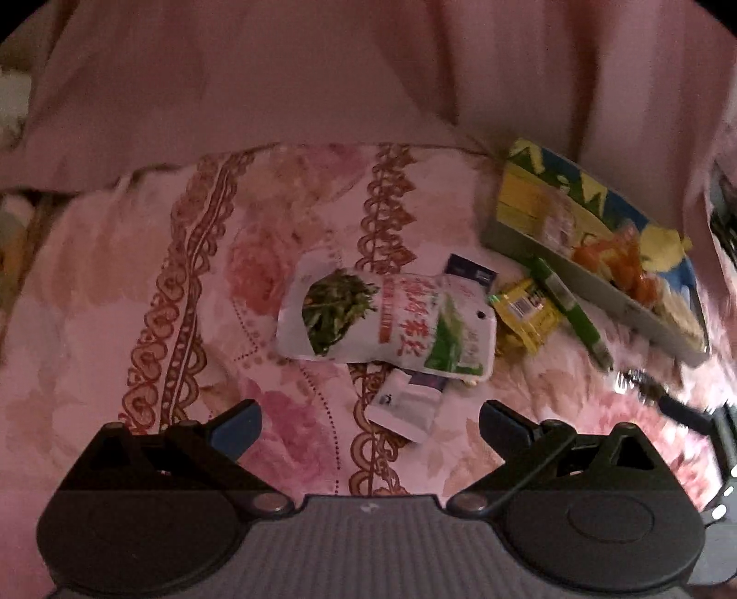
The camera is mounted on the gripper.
Quick one: depth of point 552,490, in millimeters? Just the number. 58
Which of these two is further from the camera: point 388,69, point 180,396? point 388,69
Need depth of point 560,460 from the camera. Give it in millimeters. Just the number. 76
What distance is point 614,414 from the camera at, in millimeters? Just the number. 261
How do point 96,406 and point 479,279 compare, which is closer to the camera? point 96,406
